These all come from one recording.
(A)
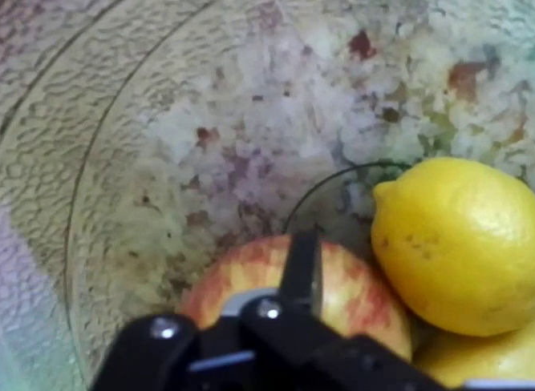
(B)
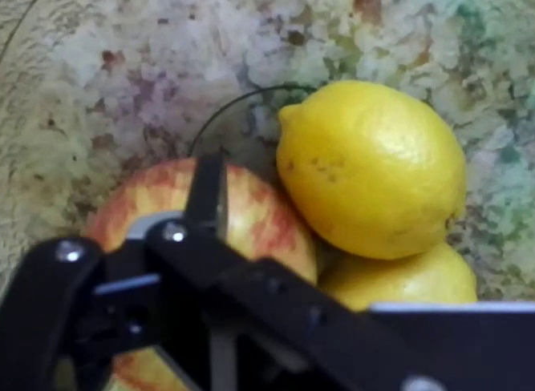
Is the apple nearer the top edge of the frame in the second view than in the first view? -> yes
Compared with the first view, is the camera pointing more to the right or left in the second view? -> right
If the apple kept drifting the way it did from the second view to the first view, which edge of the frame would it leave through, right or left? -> right
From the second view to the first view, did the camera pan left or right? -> left
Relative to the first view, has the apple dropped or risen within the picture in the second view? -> risen
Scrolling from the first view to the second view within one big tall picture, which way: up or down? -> down
